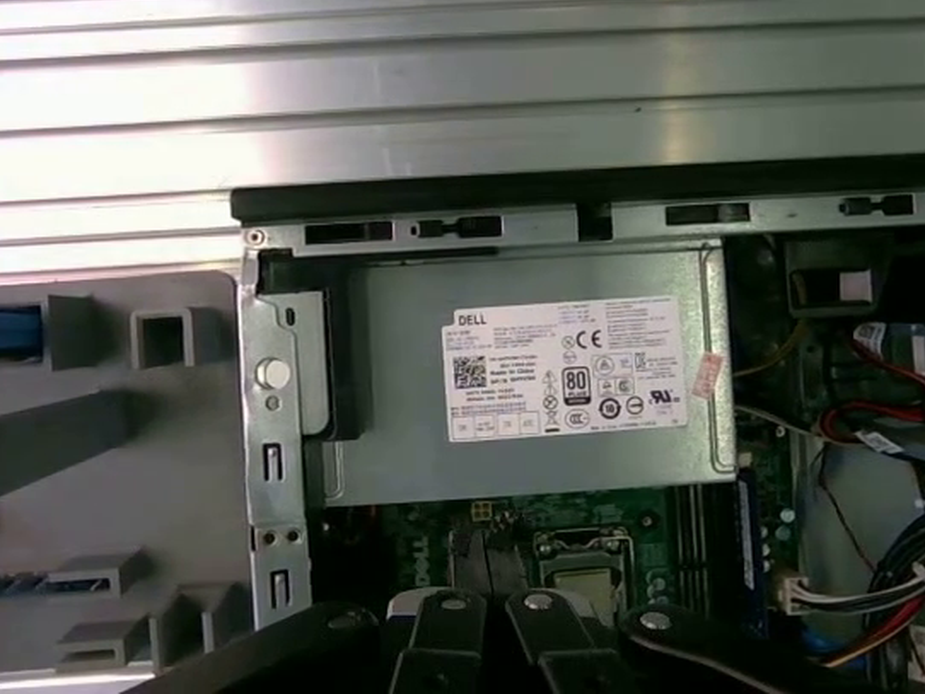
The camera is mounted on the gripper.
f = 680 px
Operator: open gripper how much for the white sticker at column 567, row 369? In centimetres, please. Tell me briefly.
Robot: Something like 4.2 cm.
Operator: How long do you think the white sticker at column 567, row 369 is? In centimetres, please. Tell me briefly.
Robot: It comes to about 7.7 cm.
